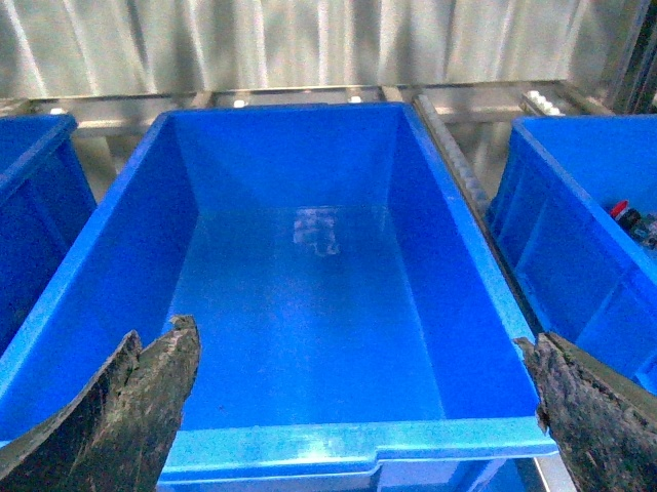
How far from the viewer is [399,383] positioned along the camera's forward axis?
447 mm

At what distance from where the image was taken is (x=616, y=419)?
0.07 metres

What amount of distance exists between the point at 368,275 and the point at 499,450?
369 millimetres

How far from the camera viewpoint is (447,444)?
221 mm

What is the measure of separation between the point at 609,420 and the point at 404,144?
0.55 meters

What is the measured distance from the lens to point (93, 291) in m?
0.36

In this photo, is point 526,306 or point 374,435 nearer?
point 374,435

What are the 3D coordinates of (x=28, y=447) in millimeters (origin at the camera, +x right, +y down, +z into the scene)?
(-46, 30, 63)

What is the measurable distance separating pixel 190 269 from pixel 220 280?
0.176 ft

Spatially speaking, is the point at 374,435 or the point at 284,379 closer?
the point at 374,435

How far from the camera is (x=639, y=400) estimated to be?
73 mm

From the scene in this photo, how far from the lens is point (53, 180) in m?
0.56

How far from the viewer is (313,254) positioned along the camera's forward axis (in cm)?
61.9

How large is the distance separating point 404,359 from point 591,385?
408 mm

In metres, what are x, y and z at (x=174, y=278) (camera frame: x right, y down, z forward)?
(-0.215, 0.038, 0.567)

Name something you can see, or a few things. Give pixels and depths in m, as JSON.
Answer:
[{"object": "empty box", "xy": [339, 444], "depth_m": 0.221}]

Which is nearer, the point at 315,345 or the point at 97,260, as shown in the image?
the point at 97,260

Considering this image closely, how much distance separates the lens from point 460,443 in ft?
0.73
